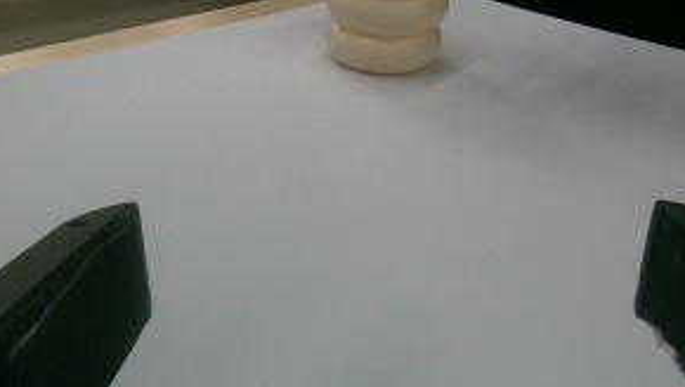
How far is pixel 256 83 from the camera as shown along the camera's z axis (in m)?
0.40

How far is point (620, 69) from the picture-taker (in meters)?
0.47

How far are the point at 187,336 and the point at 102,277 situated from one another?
5.61 inches

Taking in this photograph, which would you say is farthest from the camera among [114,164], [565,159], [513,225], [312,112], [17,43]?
[17,43]

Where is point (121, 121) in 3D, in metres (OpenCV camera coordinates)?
(-0.149, -0.049, 0.344)

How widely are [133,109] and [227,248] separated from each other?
0.17 metres

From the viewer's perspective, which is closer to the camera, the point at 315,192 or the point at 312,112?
the point at 315,192

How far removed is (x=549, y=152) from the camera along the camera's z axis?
0.34 m

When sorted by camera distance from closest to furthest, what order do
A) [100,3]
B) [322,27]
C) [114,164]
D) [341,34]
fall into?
[114,164] < [341,34] < [322,27] < [100,3]

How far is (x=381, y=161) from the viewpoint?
32.3 centimetres

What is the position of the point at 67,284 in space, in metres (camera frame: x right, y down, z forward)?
(-0.037, 0.012, 0.068)

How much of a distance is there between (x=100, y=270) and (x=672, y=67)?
1.817 ft

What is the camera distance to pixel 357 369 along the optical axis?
0.20 meters

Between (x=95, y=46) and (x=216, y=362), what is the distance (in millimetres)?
426

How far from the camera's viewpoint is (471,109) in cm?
39.0

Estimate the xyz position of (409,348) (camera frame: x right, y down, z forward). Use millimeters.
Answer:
(27, 63, 210)

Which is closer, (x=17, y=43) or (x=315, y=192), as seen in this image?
(x=315, y=192)

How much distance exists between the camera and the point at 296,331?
0.699 feet

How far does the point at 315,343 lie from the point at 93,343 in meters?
0.14

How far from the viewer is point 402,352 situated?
208 millimetres

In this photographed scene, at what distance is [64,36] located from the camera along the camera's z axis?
1.48 meters

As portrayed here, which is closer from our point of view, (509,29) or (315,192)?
(315,192)

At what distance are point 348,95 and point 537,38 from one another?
0.26 metres
